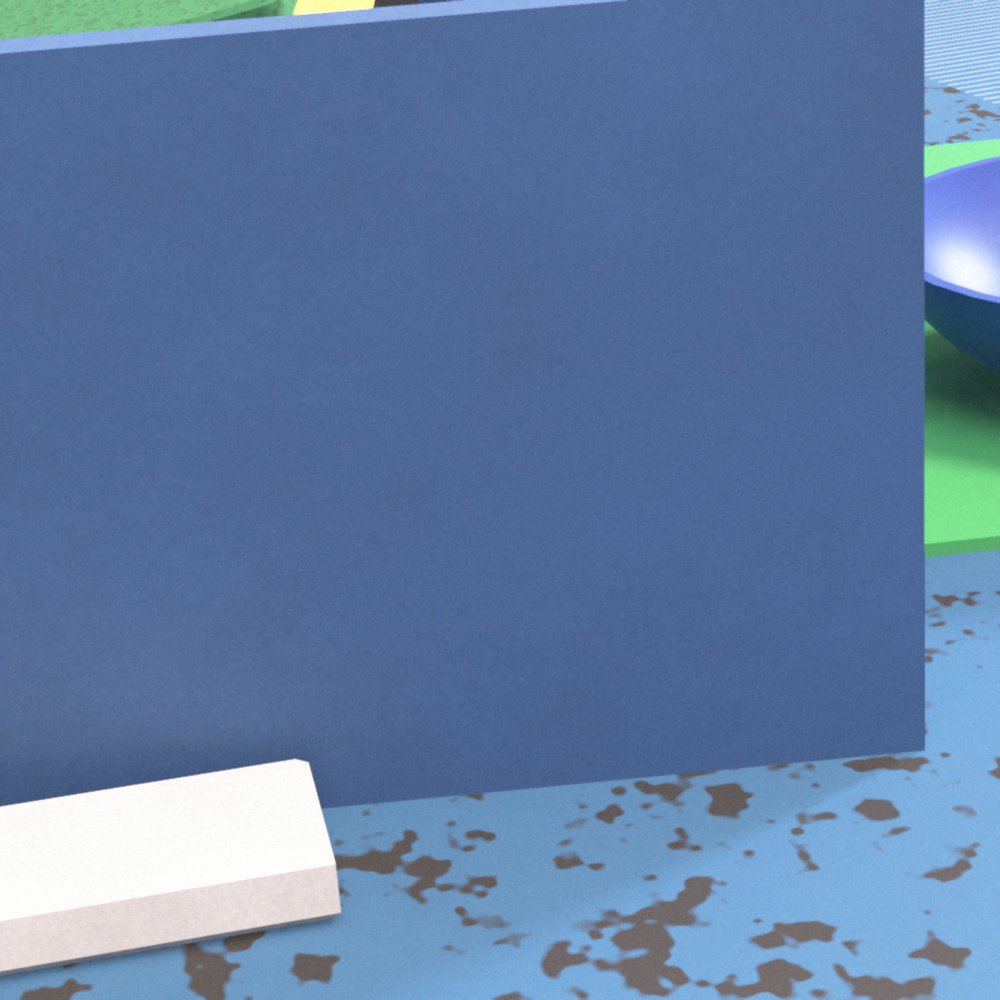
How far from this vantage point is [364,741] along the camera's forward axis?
0.359m

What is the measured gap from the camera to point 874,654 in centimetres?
35.9

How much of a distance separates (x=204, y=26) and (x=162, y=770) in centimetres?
11.3

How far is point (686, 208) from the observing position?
1.082 feet

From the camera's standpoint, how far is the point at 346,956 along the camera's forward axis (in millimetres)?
325

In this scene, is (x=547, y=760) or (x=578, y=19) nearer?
(x=578, y=19)

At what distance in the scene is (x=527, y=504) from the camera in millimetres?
346

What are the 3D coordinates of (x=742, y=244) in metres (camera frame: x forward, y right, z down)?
(0.332, 0.034, -0.036)

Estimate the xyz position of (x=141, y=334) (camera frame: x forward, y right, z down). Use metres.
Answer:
(0.331, -0.050, -0.023)

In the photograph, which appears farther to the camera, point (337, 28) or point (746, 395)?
point (746, 395)

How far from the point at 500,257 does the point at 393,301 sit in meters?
0.016

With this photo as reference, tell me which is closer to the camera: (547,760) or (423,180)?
(423,180)

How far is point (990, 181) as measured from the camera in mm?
539

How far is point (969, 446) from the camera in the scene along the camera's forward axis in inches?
18.54

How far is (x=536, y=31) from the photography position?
31.9 cm

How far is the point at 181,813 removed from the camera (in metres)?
0.341

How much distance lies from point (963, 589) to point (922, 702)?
5.9 cm

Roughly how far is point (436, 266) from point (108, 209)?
1.81 inches

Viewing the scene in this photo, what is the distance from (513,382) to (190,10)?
0.088m

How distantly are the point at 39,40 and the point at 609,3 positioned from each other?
3.06 inches

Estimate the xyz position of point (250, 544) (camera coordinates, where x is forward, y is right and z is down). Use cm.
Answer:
(34.5, -3.7, 0.7)
